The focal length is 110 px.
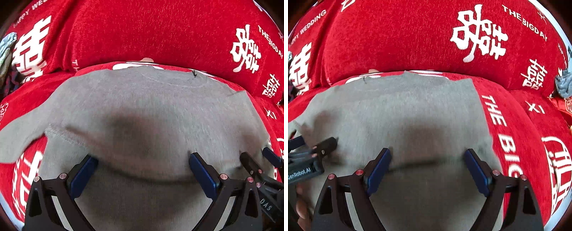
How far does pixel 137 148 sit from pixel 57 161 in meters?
0.102

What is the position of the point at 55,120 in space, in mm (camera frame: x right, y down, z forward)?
(-130, -2, 126)

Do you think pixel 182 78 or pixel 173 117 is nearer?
pixel 173 117

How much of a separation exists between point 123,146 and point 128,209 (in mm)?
69

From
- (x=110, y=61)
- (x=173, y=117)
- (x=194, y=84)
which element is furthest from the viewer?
(x=110, y=61)

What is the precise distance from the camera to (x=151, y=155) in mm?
114

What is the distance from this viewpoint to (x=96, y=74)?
21.0cm

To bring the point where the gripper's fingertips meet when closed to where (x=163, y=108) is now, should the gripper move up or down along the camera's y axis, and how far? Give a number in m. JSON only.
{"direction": "up", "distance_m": 0.053}

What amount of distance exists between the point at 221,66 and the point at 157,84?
0.820ft

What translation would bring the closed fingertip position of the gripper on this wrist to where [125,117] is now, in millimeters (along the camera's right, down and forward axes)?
(-23, -40, 14)

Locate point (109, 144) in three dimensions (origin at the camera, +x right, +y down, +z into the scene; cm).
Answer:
(-3.8, 2.6, 11.9)

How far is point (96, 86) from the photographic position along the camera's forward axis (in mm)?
184

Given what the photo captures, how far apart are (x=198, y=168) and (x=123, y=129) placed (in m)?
0.094

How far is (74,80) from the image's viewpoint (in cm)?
19.3

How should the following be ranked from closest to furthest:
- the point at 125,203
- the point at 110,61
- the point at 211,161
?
the point at 125,203 → the point at 211,161 → the point at 110,61

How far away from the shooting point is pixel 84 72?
10.41 inches

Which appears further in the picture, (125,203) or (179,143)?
(179,143)

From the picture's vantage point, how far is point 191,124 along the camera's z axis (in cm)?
14.2

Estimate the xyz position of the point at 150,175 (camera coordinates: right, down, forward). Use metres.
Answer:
(0.008, 0.054, 0.101)

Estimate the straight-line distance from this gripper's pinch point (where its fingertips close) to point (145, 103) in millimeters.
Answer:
70

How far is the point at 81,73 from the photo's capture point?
26.2cm

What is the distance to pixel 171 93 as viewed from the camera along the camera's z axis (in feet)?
0.602

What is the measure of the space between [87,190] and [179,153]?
109 millimetres

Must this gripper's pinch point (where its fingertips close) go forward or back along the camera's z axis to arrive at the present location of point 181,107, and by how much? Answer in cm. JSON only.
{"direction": "forward", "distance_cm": 3.2}

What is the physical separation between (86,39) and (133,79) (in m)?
0.207

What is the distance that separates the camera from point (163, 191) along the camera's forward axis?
0.091m

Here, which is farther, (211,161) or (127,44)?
(127,44)
